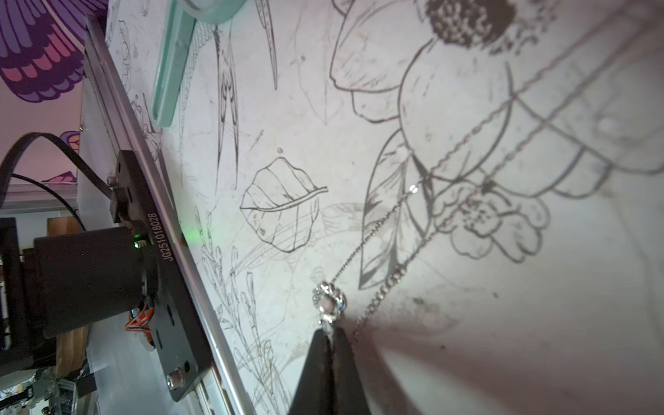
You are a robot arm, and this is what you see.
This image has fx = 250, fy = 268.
Checking the spot at column 88, row 236 against the spot at column 235, row 155, the farther from the camera turns out to be the spot at column 88, row 236.
The front-to-back separation from the spot at column 493, row 343 back to the spot at column 207, row 13 is 0.057 m.
In this image, the depth of the spot at column 164, row 334 is roughly 0.187 m.
In this photo, of the spot at column 326, row 142 and the spot at column 217, row 328, the more distant one is the spot at column 217, row 328.
Measured point to point, the spot at column 493, row 343 and the spot at column 217, row 328 are 0.156 m apart.
The distance of the spot at column 207, row 13 from the spot at column 164, row 334 is about 0.201 m.
The estimated distance from the spot at column 326, row 142 to the spot at column 235, row 155 is 0.063 m.
